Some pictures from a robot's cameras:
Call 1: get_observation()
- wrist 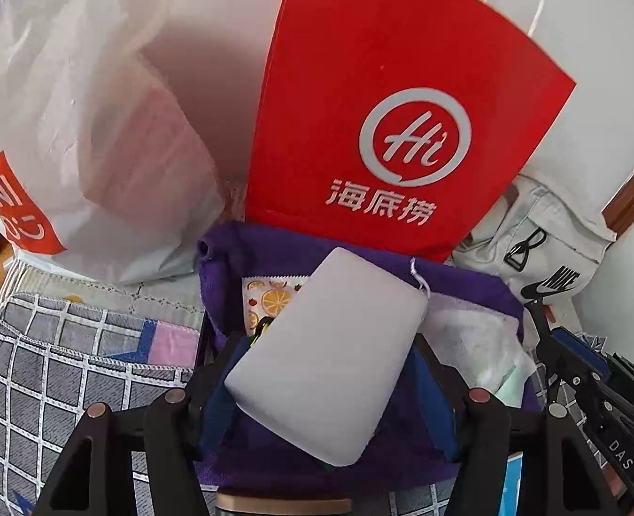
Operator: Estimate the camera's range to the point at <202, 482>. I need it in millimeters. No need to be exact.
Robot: Maybe 125 mm.
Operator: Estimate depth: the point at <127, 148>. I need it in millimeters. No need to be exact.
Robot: Maybe 123 mm.
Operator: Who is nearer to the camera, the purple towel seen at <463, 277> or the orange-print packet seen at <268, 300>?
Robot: The nearer one is the orange-print packet.
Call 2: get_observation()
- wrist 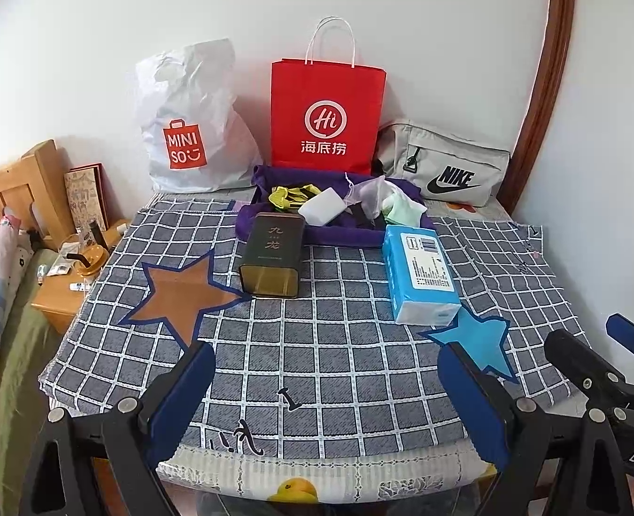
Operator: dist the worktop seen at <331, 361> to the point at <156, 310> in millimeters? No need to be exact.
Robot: I get 255 mm.
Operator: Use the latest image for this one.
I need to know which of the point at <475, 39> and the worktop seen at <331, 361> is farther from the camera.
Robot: The point at <475, 39> is the more distant one.
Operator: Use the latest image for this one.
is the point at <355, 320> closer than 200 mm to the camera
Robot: no
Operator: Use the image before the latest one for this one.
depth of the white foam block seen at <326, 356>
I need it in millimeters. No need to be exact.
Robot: It's about 95 mm away.
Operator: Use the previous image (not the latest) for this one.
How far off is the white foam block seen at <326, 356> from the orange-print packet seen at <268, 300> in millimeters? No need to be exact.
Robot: About 157 mm, straight-line.
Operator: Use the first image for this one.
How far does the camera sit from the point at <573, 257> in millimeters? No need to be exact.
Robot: It's 286 mm away.
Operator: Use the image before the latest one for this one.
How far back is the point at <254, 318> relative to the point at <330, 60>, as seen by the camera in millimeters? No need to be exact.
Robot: It's 88 mm deeper.
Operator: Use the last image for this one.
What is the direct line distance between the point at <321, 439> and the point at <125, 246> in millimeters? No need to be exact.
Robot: Best guess: 451 mm.
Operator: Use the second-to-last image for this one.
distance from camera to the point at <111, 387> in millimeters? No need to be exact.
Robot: Roughly 167 mm.
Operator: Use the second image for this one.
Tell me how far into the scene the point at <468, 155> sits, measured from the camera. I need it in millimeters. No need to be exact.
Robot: Depth: 589 mm.
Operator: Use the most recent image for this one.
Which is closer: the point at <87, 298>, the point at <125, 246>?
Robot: Going with the point at <87, 298>.
